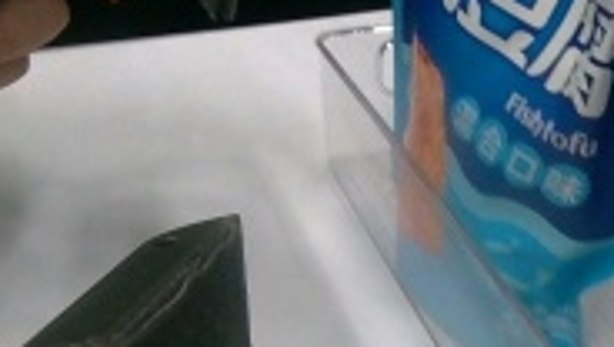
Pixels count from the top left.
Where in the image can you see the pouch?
(552, 45)
